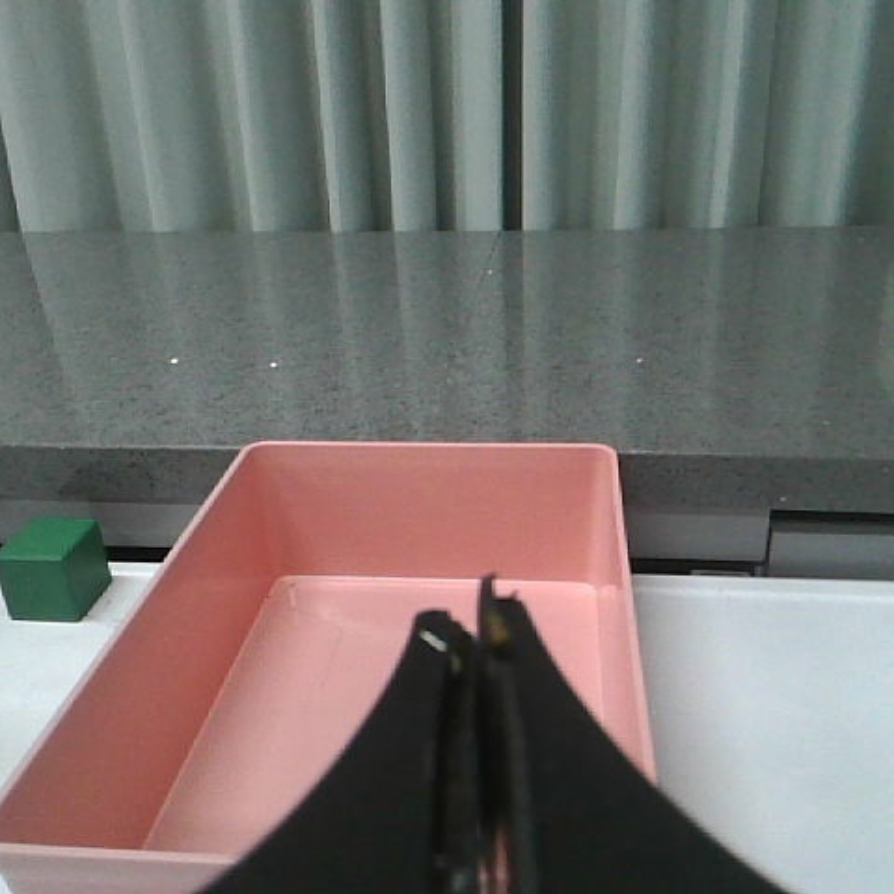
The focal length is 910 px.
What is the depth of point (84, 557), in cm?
60.8
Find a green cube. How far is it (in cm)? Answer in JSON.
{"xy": [54, 572], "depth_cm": 58.5}
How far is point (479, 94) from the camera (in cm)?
111.6
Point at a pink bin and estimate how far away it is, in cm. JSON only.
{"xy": [261, 643], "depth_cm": 56.6}
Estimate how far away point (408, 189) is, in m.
1.186
